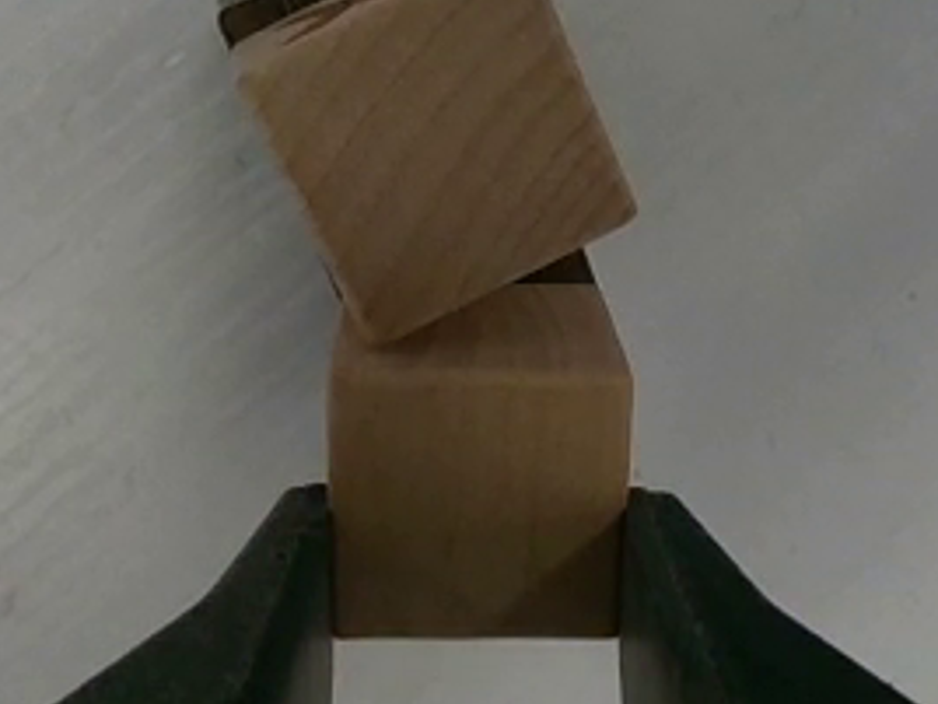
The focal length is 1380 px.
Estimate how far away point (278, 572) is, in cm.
11.1
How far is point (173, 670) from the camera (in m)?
0.090
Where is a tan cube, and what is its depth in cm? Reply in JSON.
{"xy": [421, 106], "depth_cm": 12.8}
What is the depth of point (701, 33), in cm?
19.0
